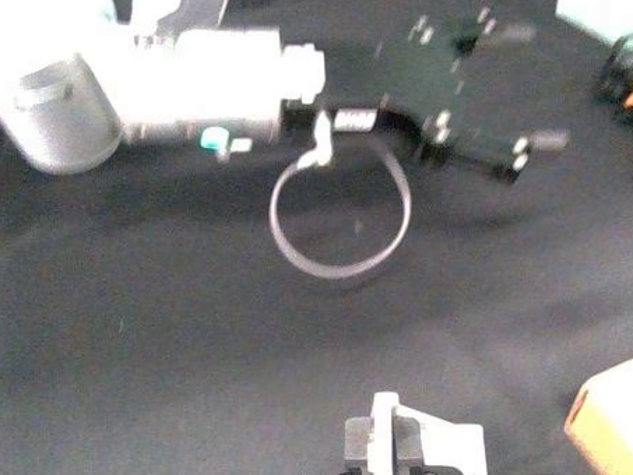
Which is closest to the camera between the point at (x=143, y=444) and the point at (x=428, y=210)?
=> The point at (x=143, y=444), I think.
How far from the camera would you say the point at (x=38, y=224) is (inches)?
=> It's 16.0 inches away.
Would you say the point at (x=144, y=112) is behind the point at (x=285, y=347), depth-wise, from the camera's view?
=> no
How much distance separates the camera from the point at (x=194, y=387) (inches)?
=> It's 11.8 inches away.
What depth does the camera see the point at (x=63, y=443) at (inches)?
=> 11.0 inches from the camera.
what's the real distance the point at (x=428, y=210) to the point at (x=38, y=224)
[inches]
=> Straight line: 11.2 inches.
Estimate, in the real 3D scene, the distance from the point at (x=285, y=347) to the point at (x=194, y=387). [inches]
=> Straight line: 2.1 inches.
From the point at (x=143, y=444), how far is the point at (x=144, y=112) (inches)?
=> Approximately 6.5 inches.
